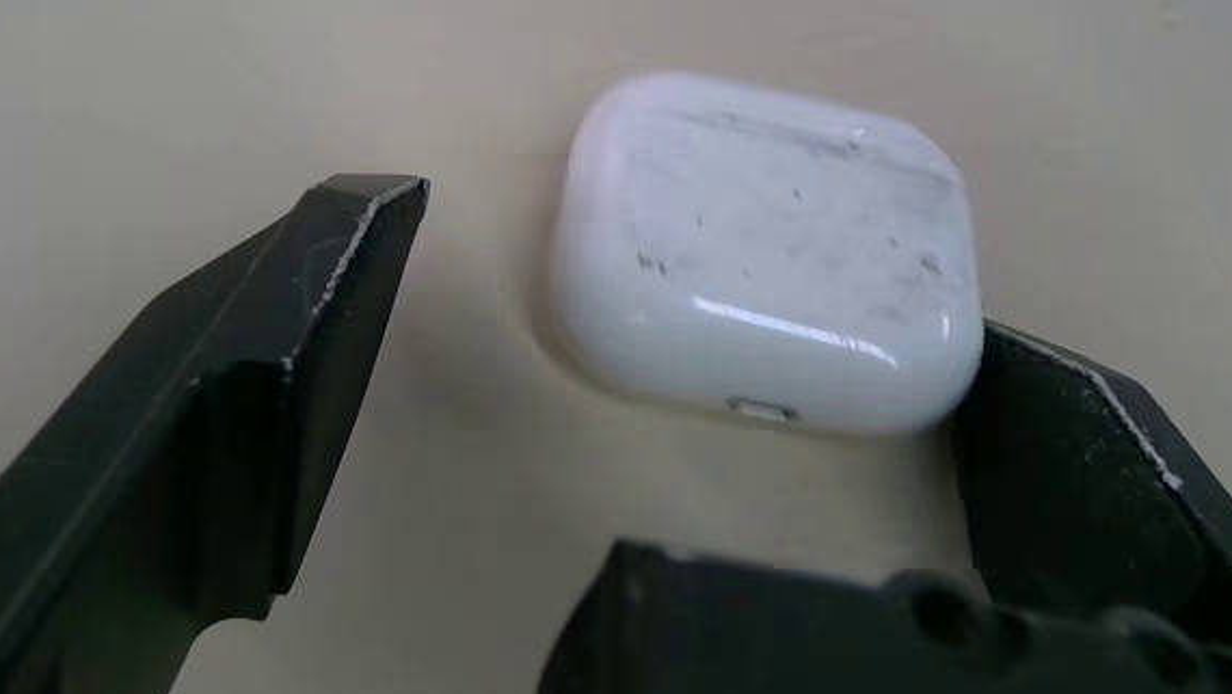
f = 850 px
the earbud case width (real): 4.6 cm
